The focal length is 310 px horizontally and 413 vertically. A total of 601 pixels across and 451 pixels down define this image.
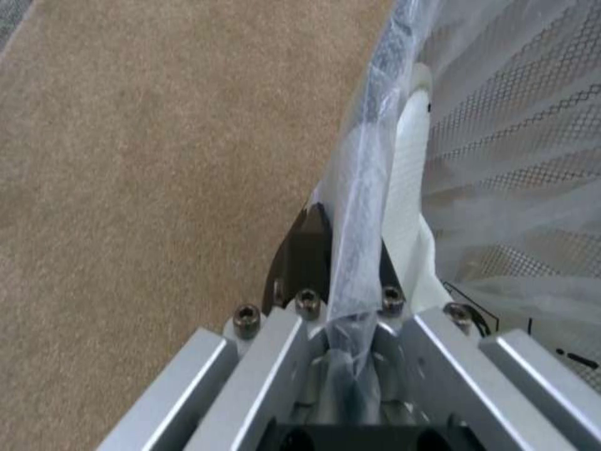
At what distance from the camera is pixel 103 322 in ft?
1.063

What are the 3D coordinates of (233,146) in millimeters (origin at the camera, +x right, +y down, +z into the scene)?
(-93, -85, 423)

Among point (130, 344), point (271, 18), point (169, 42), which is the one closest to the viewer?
point (130, 344)

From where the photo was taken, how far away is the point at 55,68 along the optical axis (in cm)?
39.9

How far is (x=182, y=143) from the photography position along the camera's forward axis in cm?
40.8

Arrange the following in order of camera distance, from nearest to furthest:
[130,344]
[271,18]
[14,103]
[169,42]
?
[130,344]
[14,103]
[169,42]
[271,18]

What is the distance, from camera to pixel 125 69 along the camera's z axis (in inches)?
16.63

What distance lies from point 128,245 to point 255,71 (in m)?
0.266

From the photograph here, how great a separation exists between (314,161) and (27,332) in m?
0.363

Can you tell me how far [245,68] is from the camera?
0.468 m

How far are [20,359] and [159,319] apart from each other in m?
0.129

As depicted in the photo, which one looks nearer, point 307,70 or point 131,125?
point 131,125

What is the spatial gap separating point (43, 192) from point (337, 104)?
1.321 feet

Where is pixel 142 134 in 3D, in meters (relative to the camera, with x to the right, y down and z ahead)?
(-0.208, -0.092, 0.399)

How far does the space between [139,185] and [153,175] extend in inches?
0.73

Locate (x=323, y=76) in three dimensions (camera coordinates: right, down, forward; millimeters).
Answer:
(39, -188, 500)

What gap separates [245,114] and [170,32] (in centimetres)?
15.5

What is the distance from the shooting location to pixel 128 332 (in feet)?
1.071

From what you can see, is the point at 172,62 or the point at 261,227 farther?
the point at 172,62

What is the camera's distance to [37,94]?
38.3 cm

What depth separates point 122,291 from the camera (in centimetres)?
33.7

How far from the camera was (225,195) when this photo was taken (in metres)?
0.399

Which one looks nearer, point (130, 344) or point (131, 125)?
point (130, 344)
